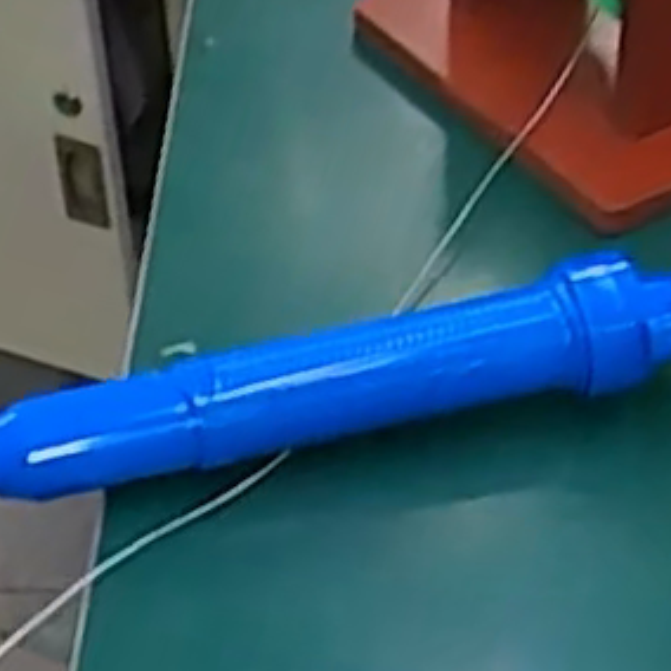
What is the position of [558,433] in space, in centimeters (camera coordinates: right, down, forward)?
(5.4, 2.4, 36.6)

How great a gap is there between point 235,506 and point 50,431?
0.155ft

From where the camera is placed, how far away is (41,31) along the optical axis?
0.974m

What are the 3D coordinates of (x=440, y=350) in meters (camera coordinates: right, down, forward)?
(0.025, 0.004, 0.360)

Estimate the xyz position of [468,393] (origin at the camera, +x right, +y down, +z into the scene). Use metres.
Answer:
(0.032, 0.014, 0.365)

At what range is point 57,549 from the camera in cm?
127.2

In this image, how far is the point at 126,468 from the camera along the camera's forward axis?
35.4cm

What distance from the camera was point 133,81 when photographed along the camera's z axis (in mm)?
1363

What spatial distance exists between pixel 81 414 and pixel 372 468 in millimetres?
71

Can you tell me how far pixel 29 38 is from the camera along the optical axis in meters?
0.977

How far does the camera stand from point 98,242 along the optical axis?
106.8 centimetres

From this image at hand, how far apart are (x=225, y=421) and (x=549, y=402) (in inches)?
3.12

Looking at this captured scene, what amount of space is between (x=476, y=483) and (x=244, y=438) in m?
0.057

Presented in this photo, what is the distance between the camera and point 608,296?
36.5 cm

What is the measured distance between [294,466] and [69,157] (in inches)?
28.06

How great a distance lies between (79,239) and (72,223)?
0.66 inches

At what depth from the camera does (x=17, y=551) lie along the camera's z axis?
1273 millimetres

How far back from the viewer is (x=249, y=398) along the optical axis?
1.160ft
